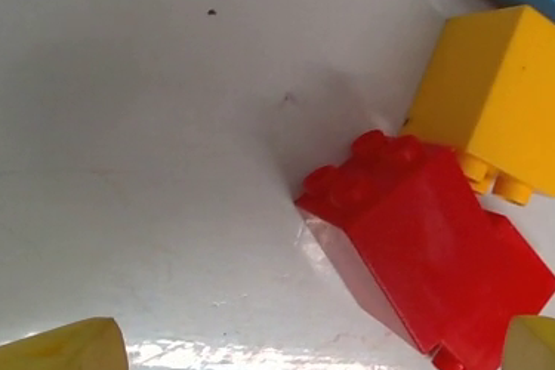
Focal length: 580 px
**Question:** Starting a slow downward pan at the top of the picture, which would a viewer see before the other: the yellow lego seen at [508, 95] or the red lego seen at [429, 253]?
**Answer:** the yellow lego

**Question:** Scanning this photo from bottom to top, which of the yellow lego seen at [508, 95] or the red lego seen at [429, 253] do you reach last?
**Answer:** the yellow lego

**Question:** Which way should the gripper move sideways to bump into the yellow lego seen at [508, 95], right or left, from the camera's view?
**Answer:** right

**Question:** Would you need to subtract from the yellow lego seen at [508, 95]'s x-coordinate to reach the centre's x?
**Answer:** yes

